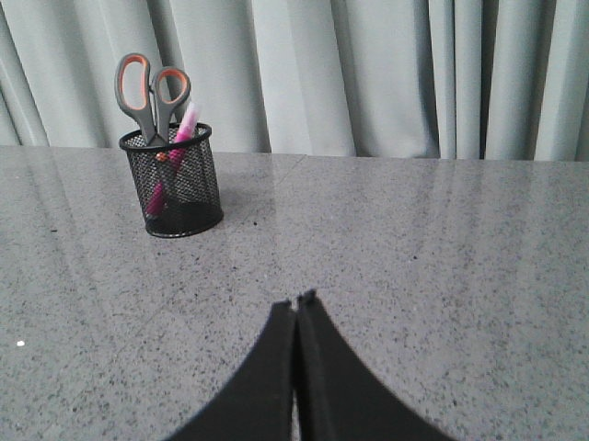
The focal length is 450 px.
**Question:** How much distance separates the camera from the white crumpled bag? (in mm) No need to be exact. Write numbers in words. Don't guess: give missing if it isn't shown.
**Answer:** missing

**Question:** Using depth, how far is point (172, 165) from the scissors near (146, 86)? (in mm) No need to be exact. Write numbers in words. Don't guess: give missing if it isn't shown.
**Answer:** One hundred eleven millimetres

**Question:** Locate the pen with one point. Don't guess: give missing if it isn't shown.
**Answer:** (175, 156)

